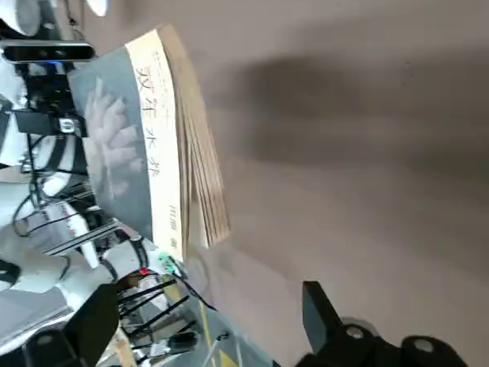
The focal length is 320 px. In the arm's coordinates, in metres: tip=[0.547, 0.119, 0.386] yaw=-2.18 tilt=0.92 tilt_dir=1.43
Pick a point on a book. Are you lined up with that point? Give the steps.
Book: at (149, 139)
Spot straight below the gripper: (465, 121)
Gap right in the image ≈ -0.153 m
Gap up in the image ≈ 0.019 m (measured parallel to the ground, though from here the point appears below the landing spot)
Image right, in the arm's axes = (cos(yaw), sin(yaw)) = (cos(-2.18), sin(-2.18)) = (-0.572, -0.820)
Image up, in the arm's axes = (-sin(yaw), cos(yaw)) = (0.820, -0.572)
Move = gap right × image right + gap up × image up = -0.153 × (-0.572, -0.820) + 0.019 × (0.820, -0.572) = (0.103, 0.115) m
Target = tip + move = (0.547, 0.119) + (0.103, 0.115) = (0.650, 0.234) m
Length of the move = √(0.103² + 0.115²) = 0.154 m
Lined up (within 0.02 m)? 0.154 ≥ 0.02, so no
